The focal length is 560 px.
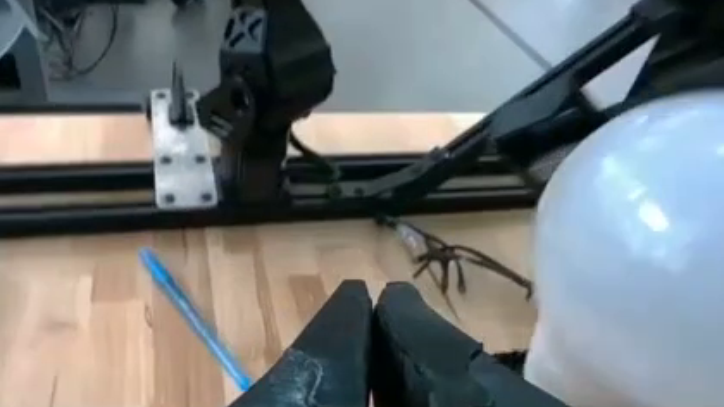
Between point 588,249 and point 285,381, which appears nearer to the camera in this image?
point 285,381

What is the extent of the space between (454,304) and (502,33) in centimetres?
290.5

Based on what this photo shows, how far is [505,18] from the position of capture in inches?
124.69

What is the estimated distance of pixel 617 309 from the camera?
101mm

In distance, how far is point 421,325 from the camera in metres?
0.083

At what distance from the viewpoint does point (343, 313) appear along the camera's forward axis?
8.7 cm

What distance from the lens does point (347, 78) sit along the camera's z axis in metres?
2.407

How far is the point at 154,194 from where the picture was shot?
1.548 ft

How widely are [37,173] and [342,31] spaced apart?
96.61 inches

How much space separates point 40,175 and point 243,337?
230 millimetres

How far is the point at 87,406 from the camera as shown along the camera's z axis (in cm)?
33.2

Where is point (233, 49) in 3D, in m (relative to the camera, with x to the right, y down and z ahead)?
(-0.093, -0.111, 0.399)

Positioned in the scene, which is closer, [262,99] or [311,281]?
[262,99]

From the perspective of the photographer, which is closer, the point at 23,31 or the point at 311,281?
the point at 311,281

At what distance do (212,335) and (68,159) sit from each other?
9.34 inches

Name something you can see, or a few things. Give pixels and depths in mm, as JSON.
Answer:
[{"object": "bulb", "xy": [705, 264], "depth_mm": 96}]

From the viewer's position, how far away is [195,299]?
0.410 meters

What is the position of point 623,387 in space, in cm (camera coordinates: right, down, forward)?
(4.6, 3.3, 10.2)
